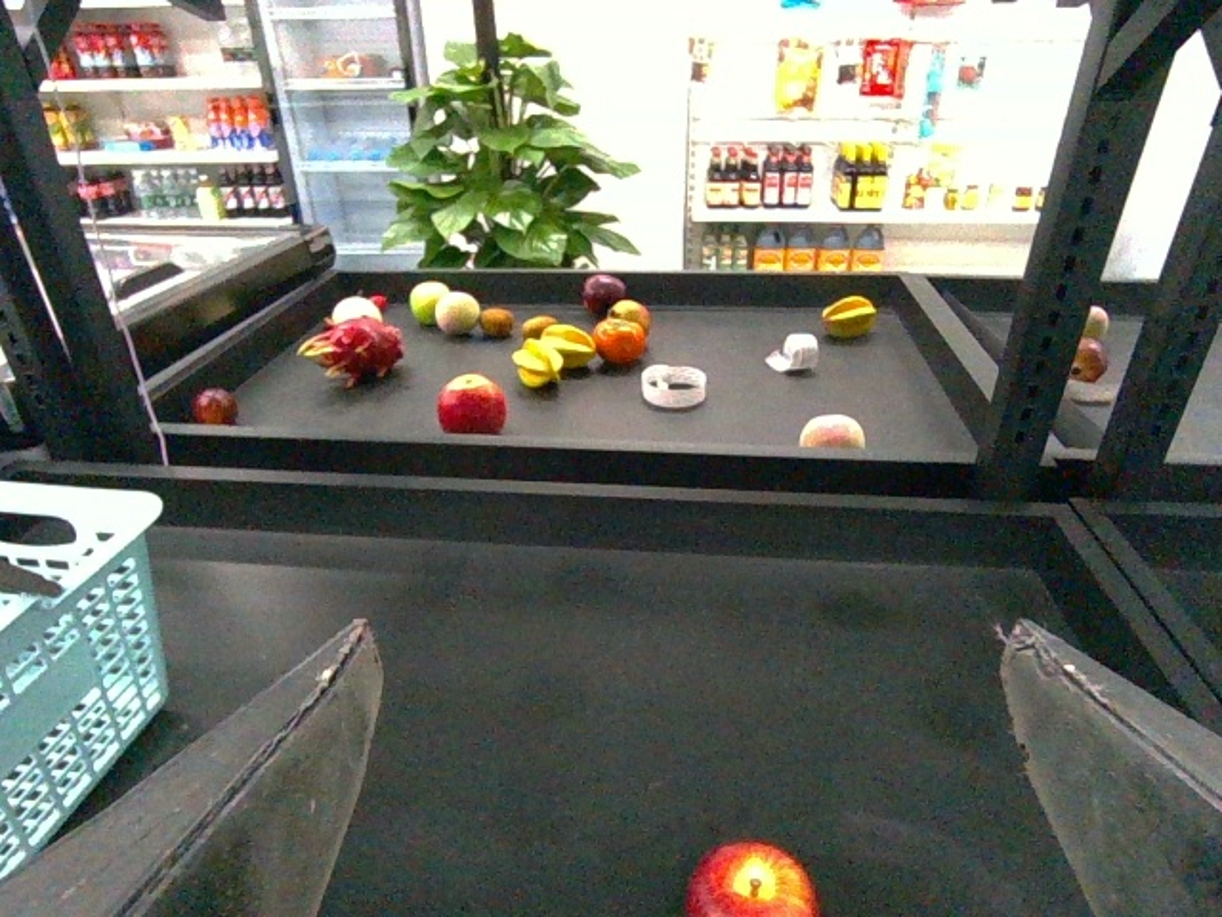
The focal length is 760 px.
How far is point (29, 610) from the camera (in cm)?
46.7
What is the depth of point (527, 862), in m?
0.524
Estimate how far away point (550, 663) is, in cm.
68.6
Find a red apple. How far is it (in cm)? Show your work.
Pixel: (749, 883)
Endpoints: (690, 878), (810, 878)
Size in the image = 810 − 690 = 120 px
Physical size ≈ 7.2 cm
Distance = focal length × physical size ÷ size in the image = 760 × 7.2 ÷ 120 = 45.6 cm
